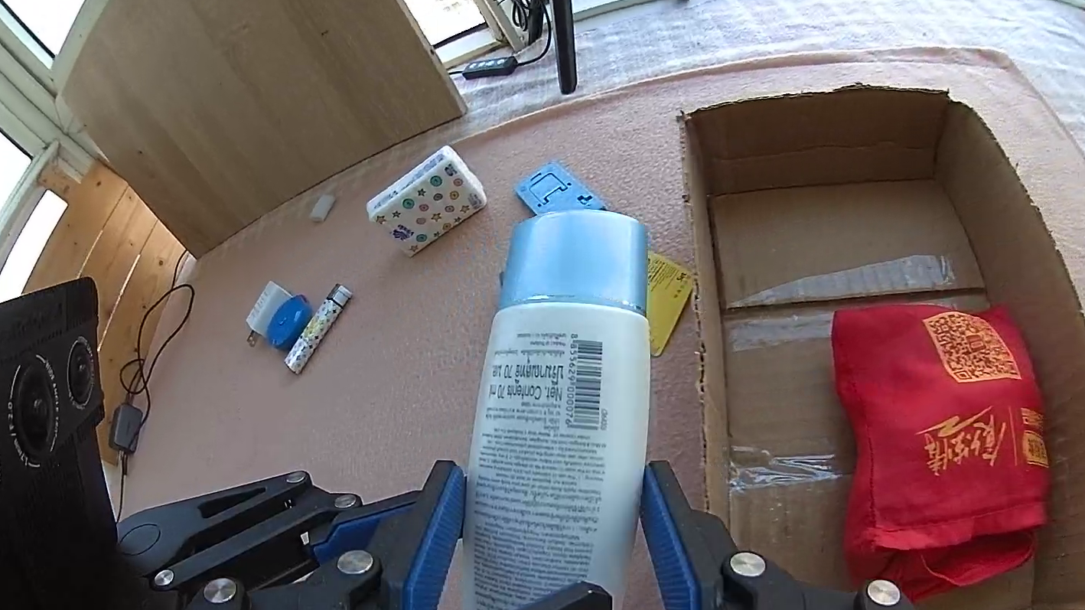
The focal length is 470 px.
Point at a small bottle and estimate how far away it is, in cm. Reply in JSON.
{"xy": [562, 415], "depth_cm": 10.5}
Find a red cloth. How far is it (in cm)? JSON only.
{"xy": [940, 395], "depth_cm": 12.4}
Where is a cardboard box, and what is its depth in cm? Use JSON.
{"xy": [859, 194], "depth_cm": 21.6}
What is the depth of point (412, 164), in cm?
41.7
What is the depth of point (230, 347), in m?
0.429
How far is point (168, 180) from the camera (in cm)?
48.1
